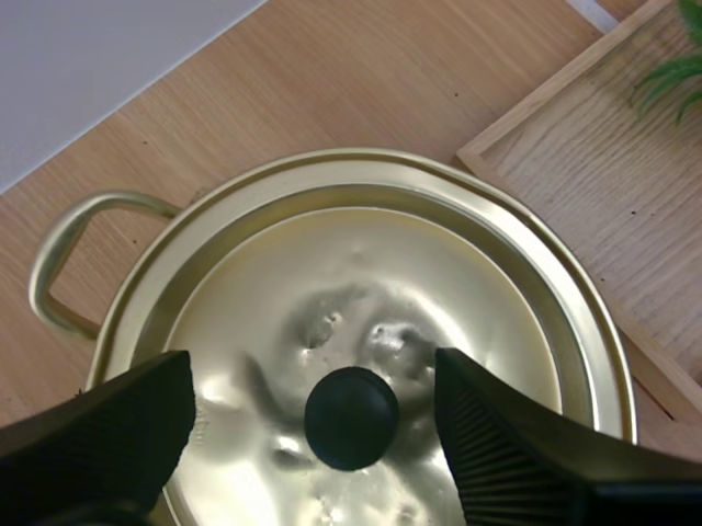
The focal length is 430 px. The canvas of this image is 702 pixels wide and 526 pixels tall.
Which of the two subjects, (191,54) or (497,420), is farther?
(191,54)

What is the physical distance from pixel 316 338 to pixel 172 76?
0.188m

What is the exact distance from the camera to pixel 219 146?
0.230 meters

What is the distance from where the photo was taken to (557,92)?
20.5cm

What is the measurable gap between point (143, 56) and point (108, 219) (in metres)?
0.097

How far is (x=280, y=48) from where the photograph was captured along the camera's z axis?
240 millimetres

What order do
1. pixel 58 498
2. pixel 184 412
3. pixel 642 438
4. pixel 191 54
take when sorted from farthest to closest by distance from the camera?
pixel 191 54 > pixel 642 438 > pixel 184 412 > pixel 58 498

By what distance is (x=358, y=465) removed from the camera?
0.352 ft

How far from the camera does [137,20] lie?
246 mm

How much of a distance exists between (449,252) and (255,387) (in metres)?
0.077

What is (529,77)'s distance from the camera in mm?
233

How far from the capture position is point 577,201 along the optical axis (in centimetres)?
21.0

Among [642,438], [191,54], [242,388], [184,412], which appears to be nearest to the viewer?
[184,412]

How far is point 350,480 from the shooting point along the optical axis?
0.412ft

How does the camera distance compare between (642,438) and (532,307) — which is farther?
(642,438)

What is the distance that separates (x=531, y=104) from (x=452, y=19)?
0.259 ft

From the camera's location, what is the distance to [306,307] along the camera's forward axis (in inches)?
5.49

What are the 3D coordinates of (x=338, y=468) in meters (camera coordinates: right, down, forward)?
(-0.005, 0.052, 0.107)

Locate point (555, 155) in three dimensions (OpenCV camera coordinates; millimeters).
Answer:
(100, -54, 215)

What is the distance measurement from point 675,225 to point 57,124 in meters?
0.323

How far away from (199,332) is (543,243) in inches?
4.64

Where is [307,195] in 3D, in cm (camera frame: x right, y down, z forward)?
(-1.7, -2.3, 14.5)
